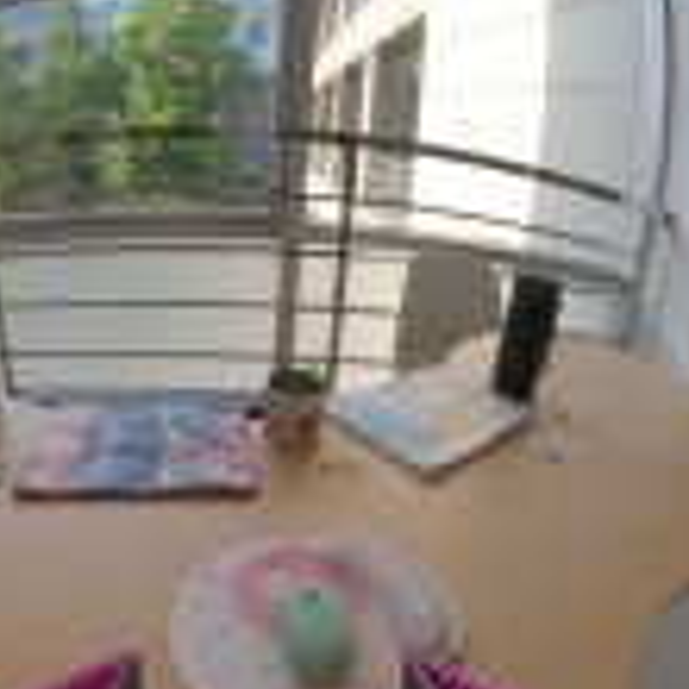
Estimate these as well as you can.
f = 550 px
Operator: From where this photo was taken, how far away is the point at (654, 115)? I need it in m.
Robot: 2.02 meters or so.
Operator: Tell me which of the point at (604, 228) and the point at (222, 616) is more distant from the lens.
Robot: The point at (604, 228).
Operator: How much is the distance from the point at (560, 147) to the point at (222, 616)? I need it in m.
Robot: That's roughly 3.09 meters.
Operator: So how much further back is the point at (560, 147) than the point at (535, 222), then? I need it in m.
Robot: Roughly 0.59 meters.
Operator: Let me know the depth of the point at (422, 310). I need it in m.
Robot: 1.62 meters, roughly.
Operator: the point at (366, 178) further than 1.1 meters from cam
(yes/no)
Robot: yes
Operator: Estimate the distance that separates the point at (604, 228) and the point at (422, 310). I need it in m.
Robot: About 1.25 meters apart.
